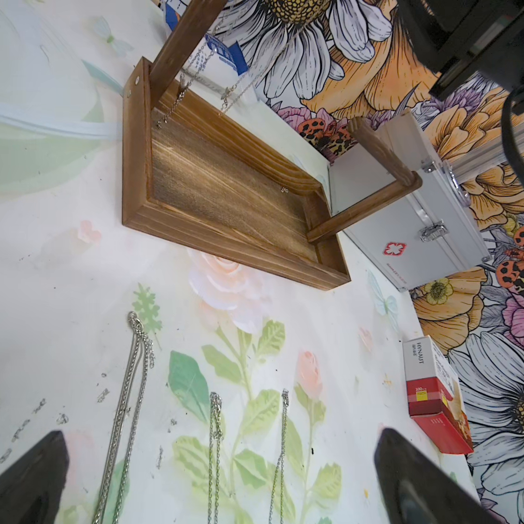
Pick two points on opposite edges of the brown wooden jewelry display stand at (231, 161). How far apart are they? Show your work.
Real size ≈ 32.2 cm
Edges: (131, 75), (343, 257)
Size in the image = √((343 − 131)² + (257 − 75)²) = 279 px
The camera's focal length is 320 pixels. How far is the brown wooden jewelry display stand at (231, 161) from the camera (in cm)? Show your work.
Depth = focal length × real size ÷ size in the image = 320 × 32.2 ÷ 279 = 36.9 cm
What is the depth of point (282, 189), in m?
0.456
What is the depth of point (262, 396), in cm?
28.1
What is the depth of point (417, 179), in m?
0.359
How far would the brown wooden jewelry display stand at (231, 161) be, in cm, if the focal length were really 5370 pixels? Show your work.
Depth = focal length × real size ÷ size in the image = 5370 × 32.2 ÷ 279 = 619.8 cm
